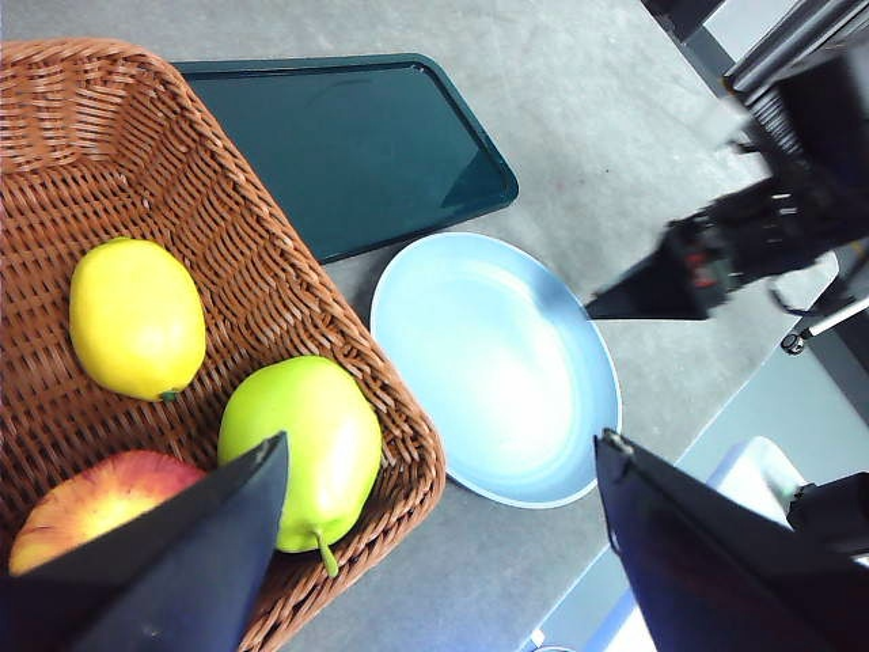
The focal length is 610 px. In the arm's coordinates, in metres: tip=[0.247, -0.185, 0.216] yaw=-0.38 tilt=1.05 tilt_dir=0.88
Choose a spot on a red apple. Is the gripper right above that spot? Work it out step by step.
Red apple: at (95, 508)
Spot straight below the gripper: (235, 615)
Error right in the picture ≈ -0.066 m
Error up in the picture ≈ 0.017 m
Picture right, in the arm's axes = (cos(yaw), sin(yaw)) = (cos(-0.38), sin(-0.38)) = (0.929, -0.371)
Picture up, in the arm's axes = (-sin(yaw), cos(yaw)) = (0.371, 0.929)
Move = error right × picture right + error up × picture up = -0.066 × (0.929, -0.371) + 0.017 × (0.371, 0.929) = (-0.055, 0.040) m
New position = tip + move = (0.247, -0.185) + (-0.055, 0.040) = (0.192, -0.145) m
Distance to move = √((-0.055)² + 0.040²) = 0.068 m
Lined up (within 0.02 m)? 0.068 ≥ 0.02, so no
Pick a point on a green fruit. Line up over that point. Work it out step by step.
Green fruit: at (300, 447)
Spot straight below the gripper: (235, 615)
Error right in the picture ≈ 0.000 m
Error up in the picture ≈ 0.051 m
Picture right, in the arm's axes = (cos(yaw), sin(yaw)) = (cos(-0.38), sin(-0.38)) = (0.929, -0.371)
Picture up, in the arm's axes = (-sin(yaw), cos(yaw)) = (0.371, 0.929)
Move = error right × picture right + error up × picture up = 0.000 × (0.929, -0.371) + 0.051 × (0.371, 0.929) = (0.019, 0.047) m
New position = tip + move = (0.247, -0.185) + (0.019, 0.047) = (0.266, -0.138) m
Distance to move = √(0.019² + 0.047²) = 0.051 m
Lined up before the move (within 0.02 m)? 0.051 ≥ 0.02, so no
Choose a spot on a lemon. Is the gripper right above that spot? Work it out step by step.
Lemon: at (137, 319)
Spot straight below the gripper: (235, 615)
Error right in the picture ≈ -0.073 m
Error up in the picture ≈ 0.100 m
Picture right, in the arm's axes = (cos(yaw), sin(yaw)) = (cos(-0.38), sin(-0.38)) = (0.929, -0.371)
Picture up, in the arm's axes = (-sin(yaw), cos(yaw)) = (0.371, 0.929)
Move = error right × picture right + error up × picture up = -0.073 × (0.929, -0.371) + 0.100 × (0.371, 0.929) = (-0.031, 0.120) m
New position = tip + move = (0.247, -0.185) + (-0.031, 0.120) = (0.216, -0.065) m
Distance to move = √((-0.031)² + 0.120²) = 0.124 m
Lined up (within 0.02 m)? 0.124 ≥ 0.02, so no
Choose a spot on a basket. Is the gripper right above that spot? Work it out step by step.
Basket: at (204, 231)
Spot straight below the gripper: (235, 615)
Error right in the picture ≈ -0.058 m
Error up in the picture ≈ 0.181 m
Picture right, in the arm's axes = (cos(yaw), sin(yaw)) = (cos(-0.38), sin(-0.38)) = (0.929, -0.371)
Picture up, in the arm's axes = (-sin(yaw), cos(yaw)) = (0.371, 0.929)
Move = error right × picture right + error up × picture up = -0.058 × (0.929, -0.371) + 0.181 × (0.371, 0.929) = (0.013, 0.190) m
New position = tip + move = (0.247, -0.185) + (0.013, 0.190) = (0.260, 0.005) m
Distance to move = √(0.013² + 0.190²) = 0.190 m
Lined up (within 0.02 m)? 0.190 ≥ 0.02, so no
